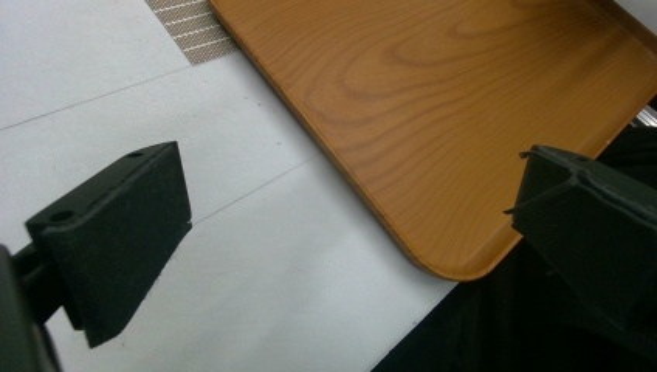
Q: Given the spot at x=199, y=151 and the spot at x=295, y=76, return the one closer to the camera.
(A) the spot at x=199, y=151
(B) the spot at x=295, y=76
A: (A)
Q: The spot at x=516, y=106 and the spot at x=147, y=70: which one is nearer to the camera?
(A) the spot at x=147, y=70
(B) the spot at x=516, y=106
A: (A)
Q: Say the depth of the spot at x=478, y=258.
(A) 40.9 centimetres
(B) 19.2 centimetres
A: (B)
